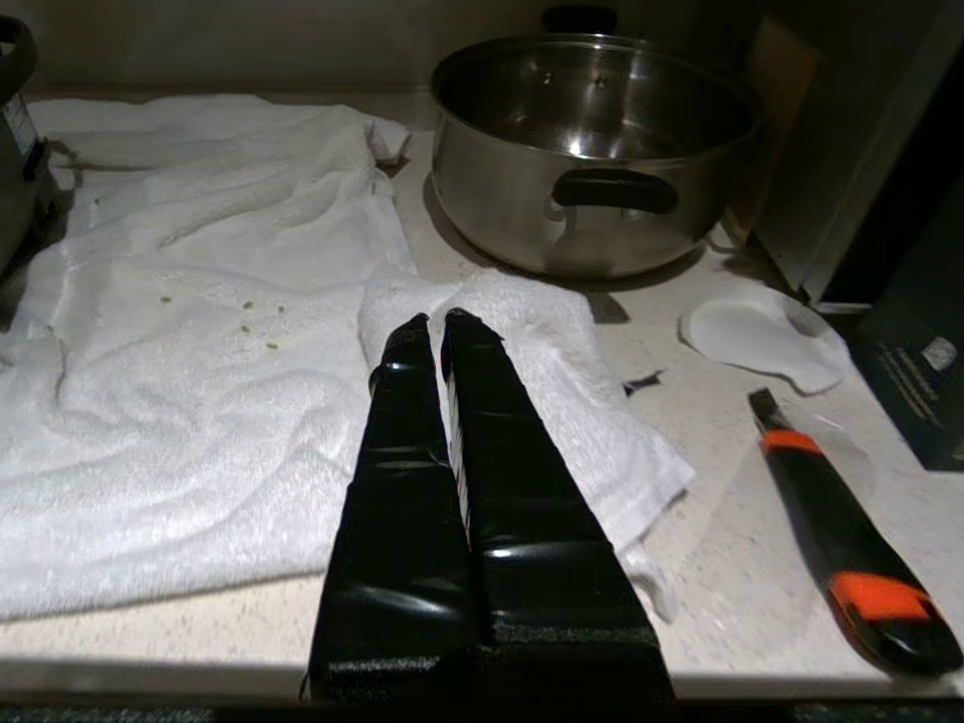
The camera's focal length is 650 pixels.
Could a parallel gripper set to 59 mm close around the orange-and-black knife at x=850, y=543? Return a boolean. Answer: True
